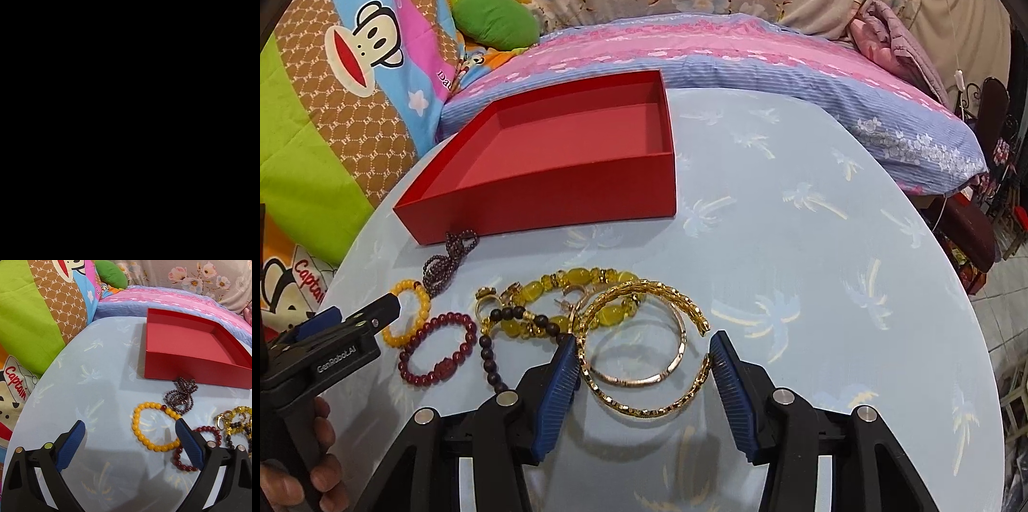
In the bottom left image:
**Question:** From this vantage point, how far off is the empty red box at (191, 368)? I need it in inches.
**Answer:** That's 5.7 inches.

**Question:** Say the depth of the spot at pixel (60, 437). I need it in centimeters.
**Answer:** It's 8.0 centimeters away.

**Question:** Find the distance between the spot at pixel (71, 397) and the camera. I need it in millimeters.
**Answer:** 162 millimeters.

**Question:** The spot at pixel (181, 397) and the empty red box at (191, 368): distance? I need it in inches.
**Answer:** The distance is about 1.7 inches.

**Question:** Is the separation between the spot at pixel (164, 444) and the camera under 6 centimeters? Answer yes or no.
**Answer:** no

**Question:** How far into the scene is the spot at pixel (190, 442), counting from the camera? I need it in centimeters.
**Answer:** It's 7.5 centimeters away.

